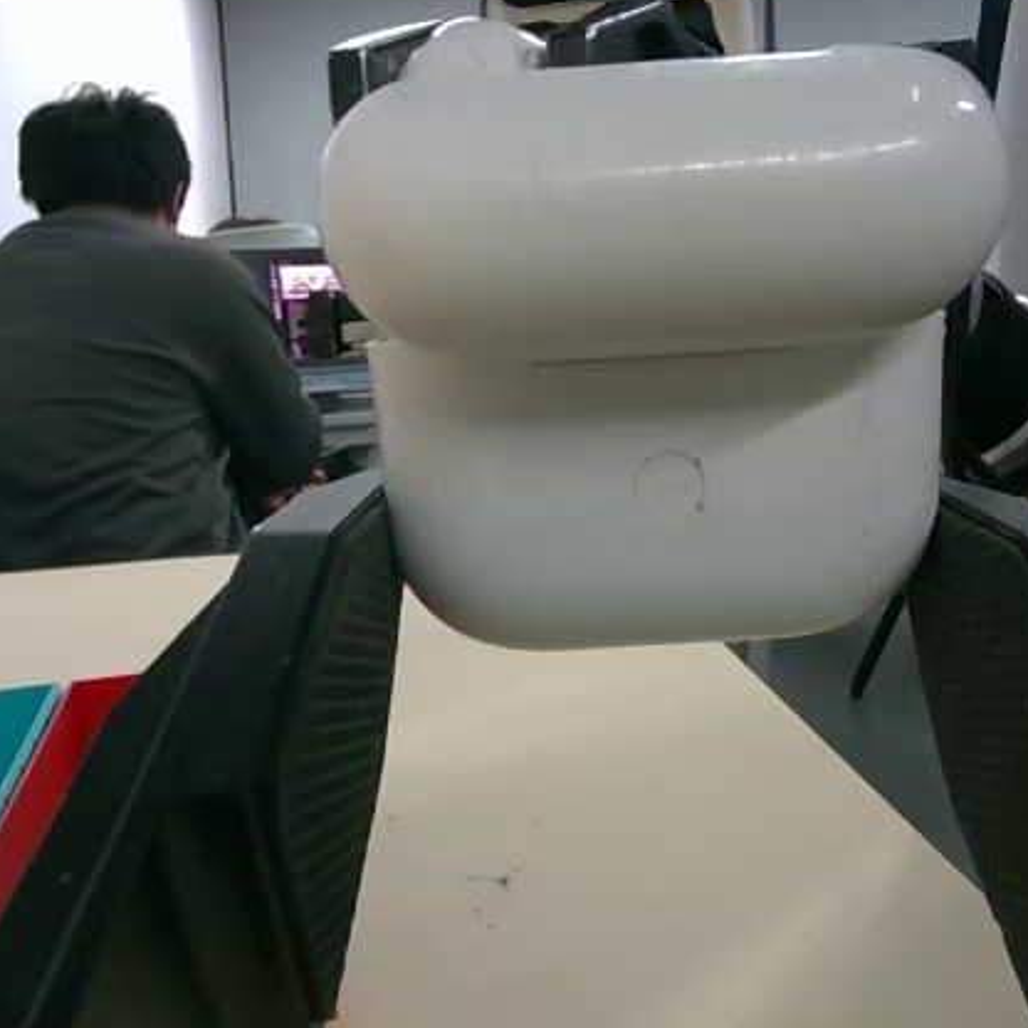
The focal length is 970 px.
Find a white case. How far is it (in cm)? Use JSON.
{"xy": [663, 463], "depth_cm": 8.5}
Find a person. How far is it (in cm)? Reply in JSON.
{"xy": [117, 386], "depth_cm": 105.2}
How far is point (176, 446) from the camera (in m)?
1.086
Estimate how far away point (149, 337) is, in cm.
107.0
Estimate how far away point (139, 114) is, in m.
1.106
